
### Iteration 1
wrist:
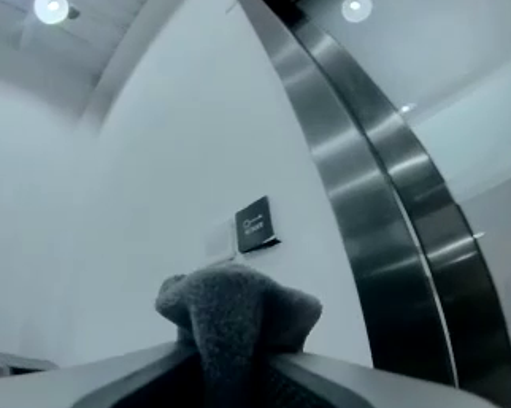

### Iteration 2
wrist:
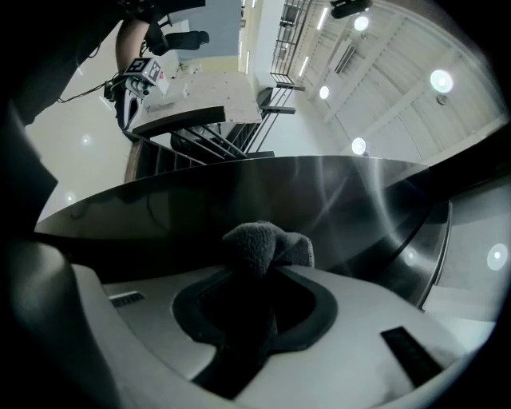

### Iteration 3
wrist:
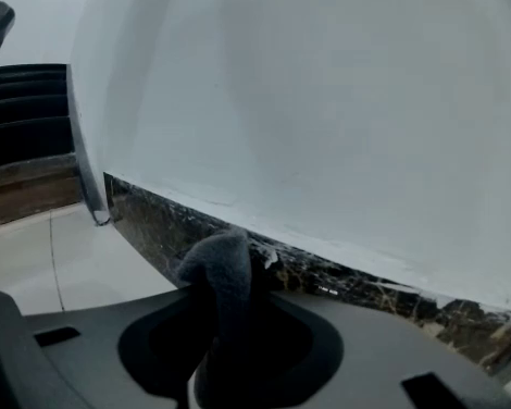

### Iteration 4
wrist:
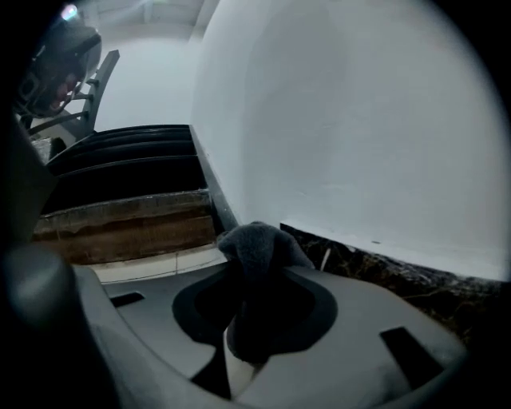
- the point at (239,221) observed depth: 25cm
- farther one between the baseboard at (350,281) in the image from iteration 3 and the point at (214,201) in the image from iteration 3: the point at (214,201) in the image from iteration 3
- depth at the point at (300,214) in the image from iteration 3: 11cm
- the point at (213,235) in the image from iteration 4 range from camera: 32cm
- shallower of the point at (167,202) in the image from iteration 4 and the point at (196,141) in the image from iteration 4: the point at (167,202) in the image from iteration 4
